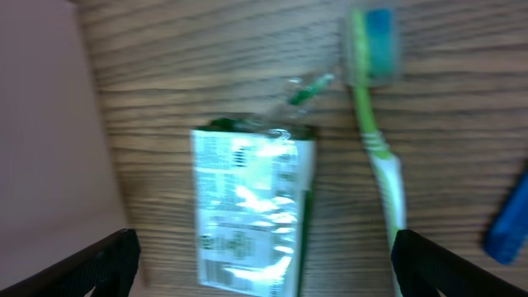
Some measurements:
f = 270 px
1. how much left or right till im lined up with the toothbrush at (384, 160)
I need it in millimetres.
Close to 59 millimetres right.
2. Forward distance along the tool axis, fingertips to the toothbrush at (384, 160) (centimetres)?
4.2 centimetres along the approach axis.
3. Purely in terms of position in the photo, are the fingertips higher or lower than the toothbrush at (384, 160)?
The fingertips are lower in the photo.
